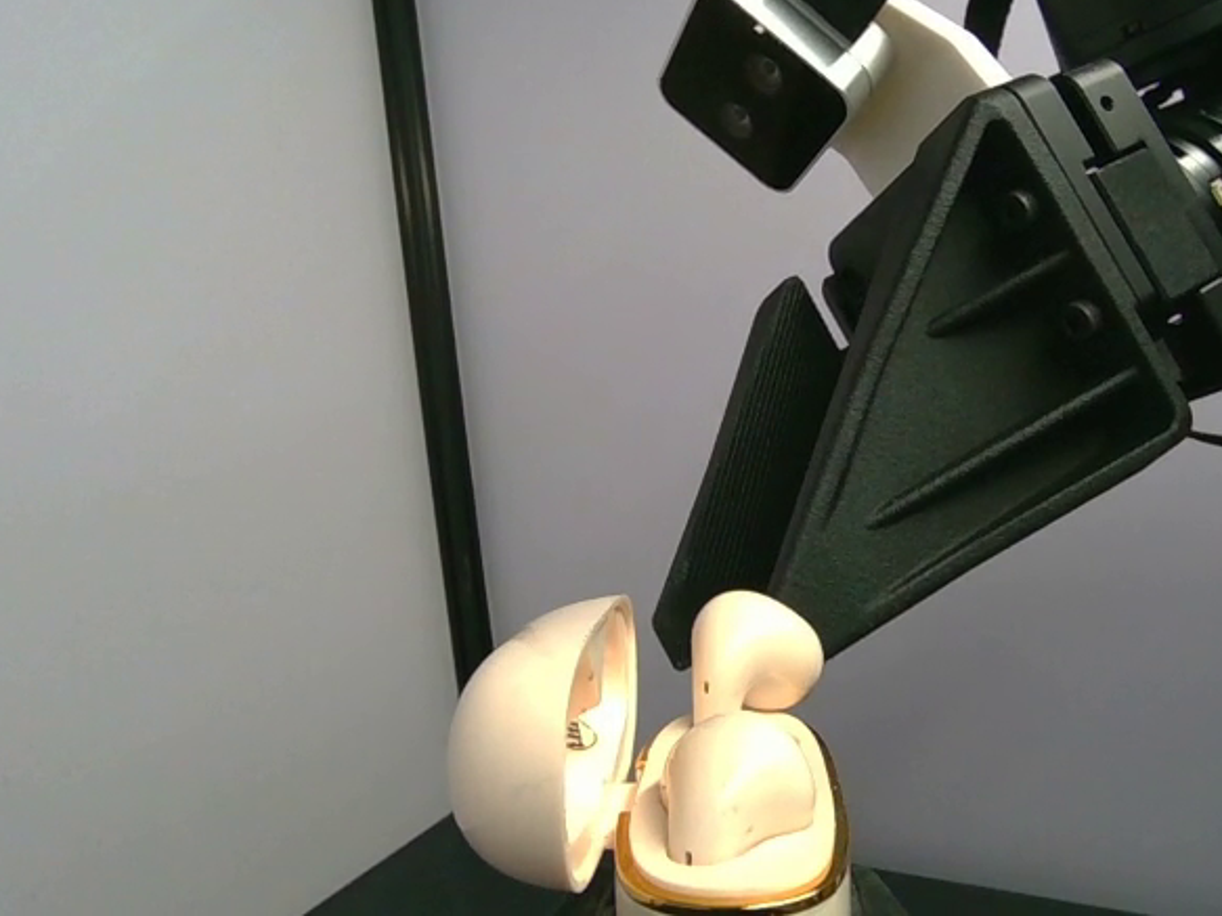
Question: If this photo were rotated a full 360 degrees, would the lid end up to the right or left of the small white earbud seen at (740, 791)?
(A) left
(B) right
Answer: A

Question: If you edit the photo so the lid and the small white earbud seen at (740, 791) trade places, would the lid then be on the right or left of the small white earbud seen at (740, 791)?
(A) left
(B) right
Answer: B

